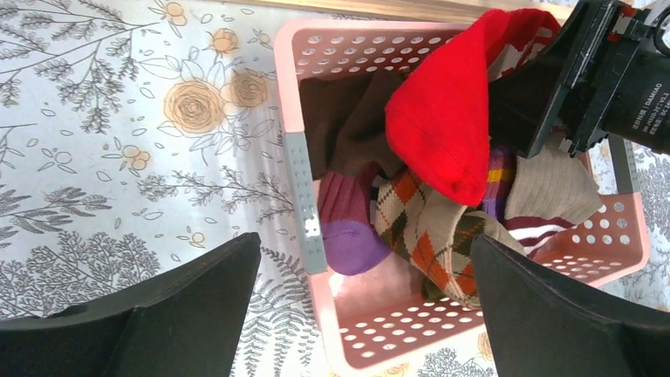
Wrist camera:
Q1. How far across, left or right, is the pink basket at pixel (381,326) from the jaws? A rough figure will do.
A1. That's 1 cm to the right.

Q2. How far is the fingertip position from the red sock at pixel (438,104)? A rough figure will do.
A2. That's about 10 cm.

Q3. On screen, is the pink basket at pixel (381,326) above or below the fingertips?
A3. The pink basket at pixel (381,326) appears below the fingertips in the picture.

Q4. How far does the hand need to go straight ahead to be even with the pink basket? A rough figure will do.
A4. Close to 2 cm.

